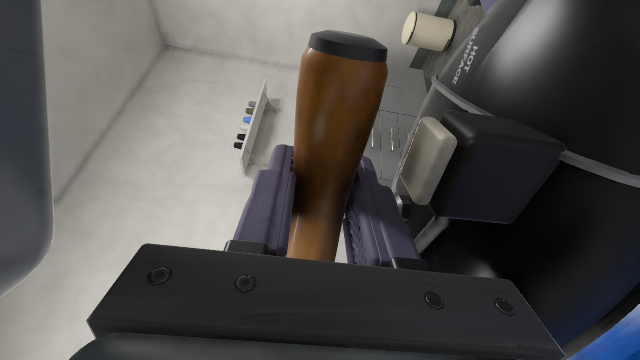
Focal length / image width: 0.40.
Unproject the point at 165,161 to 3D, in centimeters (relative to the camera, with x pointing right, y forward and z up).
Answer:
(-123.5, 216.1, 14.8)

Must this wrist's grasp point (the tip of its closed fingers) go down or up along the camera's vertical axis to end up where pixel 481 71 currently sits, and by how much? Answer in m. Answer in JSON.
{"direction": "up", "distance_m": 0.038}

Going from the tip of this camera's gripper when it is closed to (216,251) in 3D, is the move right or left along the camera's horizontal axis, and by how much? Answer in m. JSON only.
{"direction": "left", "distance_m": 0.025}

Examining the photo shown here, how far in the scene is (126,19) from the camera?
226.2 centimetres

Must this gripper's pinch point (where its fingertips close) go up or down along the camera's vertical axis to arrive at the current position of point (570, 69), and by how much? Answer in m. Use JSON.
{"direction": "up", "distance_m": 0.027}

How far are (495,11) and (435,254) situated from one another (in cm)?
10.6

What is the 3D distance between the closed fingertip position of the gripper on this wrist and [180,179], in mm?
2226

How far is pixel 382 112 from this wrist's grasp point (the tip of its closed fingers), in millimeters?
1969

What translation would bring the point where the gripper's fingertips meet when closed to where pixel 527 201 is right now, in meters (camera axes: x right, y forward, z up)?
(0.064, -0.070, -0.011)

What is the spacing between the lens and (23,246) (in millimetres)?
110

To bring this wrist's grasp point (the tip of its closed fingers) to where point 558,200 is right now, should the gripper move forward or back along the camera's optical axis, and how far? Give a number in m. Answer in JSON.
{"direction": "back", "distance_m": 0.076}

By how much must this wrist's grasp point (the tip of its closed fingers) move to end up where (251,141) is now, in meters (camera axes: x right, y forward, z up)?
(-0.573, 2.108, 0.317)

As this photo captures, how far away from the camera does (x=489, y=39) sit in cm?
10.6

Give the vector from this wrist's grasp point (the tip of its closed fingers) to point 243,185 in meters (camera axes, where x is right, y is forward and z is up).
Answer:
(-0.608, 1.997, -0.048)

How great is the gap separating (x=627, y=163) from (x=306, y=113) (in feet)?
0.303

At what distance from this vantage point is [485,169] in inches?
3.01

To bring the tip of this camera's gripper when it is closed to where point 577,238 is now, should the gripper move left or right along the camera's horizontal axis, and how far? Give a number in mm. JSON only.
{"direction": "right", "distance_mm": 72}

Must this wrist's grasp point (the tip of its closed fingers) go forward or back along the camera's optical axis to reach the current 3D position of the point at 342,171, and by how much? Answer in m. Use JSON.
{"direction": "back", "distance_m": 0.038}

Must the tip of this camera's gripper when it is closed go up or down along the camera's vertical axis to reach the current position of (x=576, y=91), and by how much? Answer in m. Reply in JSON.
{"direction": "up", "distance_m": 0.020}
